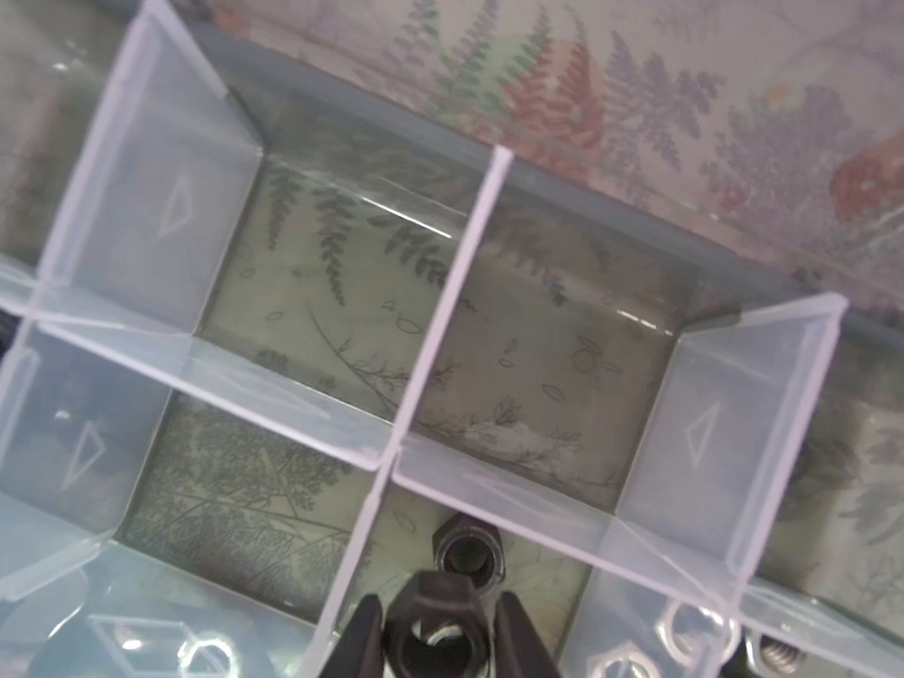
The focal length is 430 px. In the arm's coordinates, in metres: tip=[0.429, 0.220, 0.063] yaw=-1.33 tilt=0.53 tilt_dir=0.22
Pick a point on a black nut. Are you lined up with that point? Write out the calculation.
Black nut: pixel (435, 634)
Spot straight below the gripper: (433, 623)
Error right in the picture: about 0.000 m
Error up in the picture: about 0.000 m
Picture right, in the arm's axes = (cos(yaw), sin(yaw)) = (cos(-1.33), sin(-1.33)) = (0.238, -0.971)
Picture up, in the arm's axes = (-sin(yaw), cos(yaw)) = (0.971, 0.238)
Move = error right * picture right + error up * picture up = 0.000 * (0.238, -0.971) + 0.000 * (0.971, 0.238) = (0.000, 0.000) m
Target = tip + move = (0.429, 0.220) + (0.000, 0.000) = (0.429, 0.220) m
Length of the move = sqrt(0.000^2 + 0.000^2) = 0.000 m
Lined up (within 0.02 m)? 0.000 < 0.02, so yes
